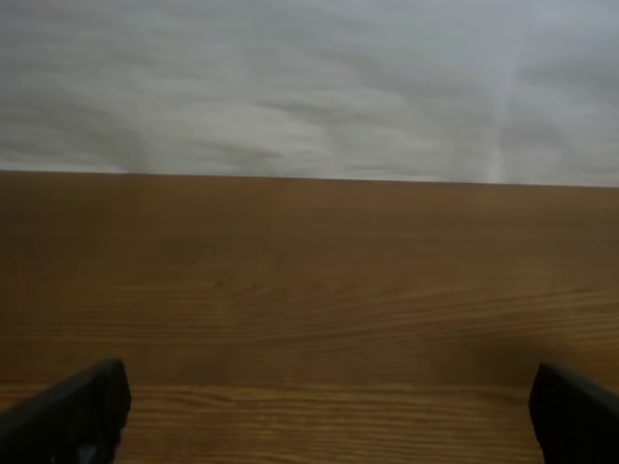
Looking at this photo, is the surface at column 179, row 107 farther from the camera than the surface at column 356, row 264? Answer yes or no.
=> yes
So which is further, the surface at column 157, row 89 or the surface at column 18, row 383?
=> the surface at column 157, row 89
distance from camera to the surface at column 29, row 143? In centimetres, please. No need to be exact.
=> around 62 centimetres
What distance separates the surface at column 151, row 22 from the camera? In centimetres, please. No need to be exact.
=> around 54 centimetres
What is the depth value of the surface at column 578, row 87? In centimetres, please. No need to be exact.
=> around 57 centimetres
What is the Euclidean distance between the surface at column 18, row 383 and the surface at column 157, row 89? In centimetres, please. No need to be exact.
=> around 41 centimetres
